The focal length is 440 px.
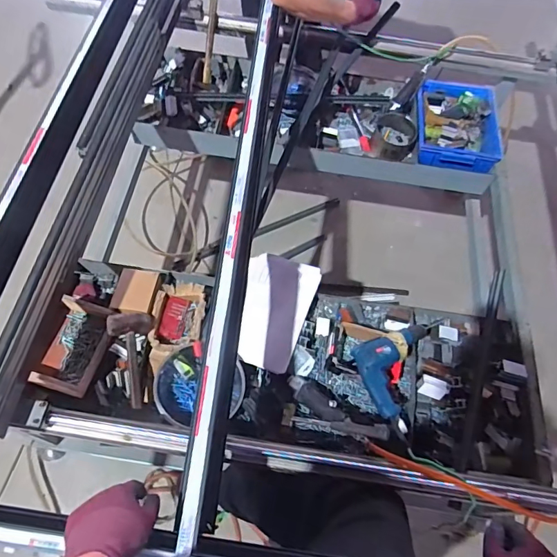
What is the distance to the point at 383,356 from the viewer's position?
3.393ft

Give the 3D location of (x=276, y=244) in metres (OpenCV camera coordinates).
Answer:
(-0.012, -0.155, 2.023)

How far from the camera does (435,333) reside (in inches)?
49.67

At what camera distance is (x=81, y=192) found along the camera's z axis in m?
1.033

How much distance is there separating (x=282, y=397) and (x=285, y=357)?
0.323 feet

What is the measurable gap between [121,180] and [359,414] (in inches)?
44.11

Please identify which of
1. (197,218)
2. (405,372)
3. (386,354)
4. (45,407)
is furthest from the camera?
(197,218)

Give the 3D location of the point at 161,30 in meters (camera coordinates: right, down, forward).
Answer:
(-0.378, -0.798, 1.406)

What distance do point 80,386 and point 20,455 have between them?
29.47 inches

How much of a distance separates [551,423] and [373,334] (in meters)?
1.244

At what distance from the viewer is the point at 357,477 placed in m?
0.881

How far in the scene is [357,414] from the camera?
1132 millimetres

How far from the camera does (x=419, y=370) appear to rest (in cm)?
117.7

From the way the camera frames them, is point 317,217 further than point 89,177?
Yes

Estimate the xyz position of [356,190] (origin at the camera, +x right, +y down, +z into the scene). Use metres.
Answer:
(0.395, -0.447, 2.226)

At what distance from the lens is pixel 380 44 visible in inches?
65.19

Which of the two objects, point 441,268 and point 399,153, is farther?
point 441,268

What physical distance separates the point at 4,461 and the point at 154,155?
151.9cm

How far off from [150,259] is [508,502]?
153.0 cm

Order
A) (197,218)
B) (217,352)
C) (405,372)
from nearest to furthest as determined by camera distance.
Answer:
1. (217,352)
2. (405,372)
3. (197,218)

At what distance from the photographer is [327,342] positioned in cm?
117.3

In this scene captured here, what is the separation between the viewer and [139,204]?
2.048 m

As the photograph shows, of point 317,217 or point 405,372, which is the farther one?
point 317,217
